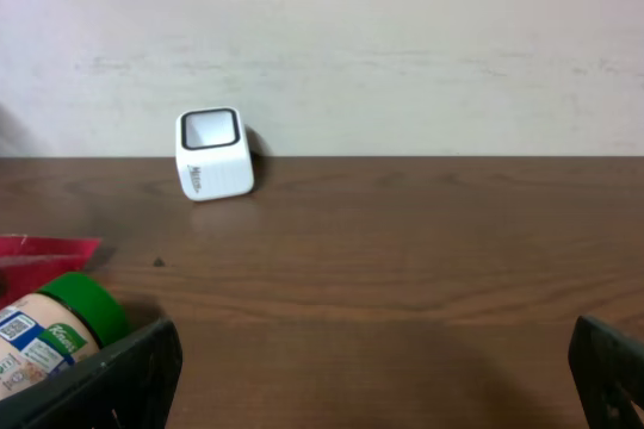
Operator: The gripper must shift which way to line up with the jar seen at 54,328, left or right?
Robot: left
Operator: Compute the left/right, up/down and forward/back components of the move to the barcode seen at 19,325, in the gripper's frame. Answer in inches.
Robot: left: 8.1 inches, down: 3.3 inches, forward: 4.1 inches
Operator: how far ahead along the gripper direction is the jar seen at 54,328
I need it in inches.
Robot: 4.4 inches
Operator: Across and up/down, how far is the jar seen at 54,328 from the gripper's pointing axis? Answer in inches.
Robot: left: 7.6 inches, down: 3.6 inches
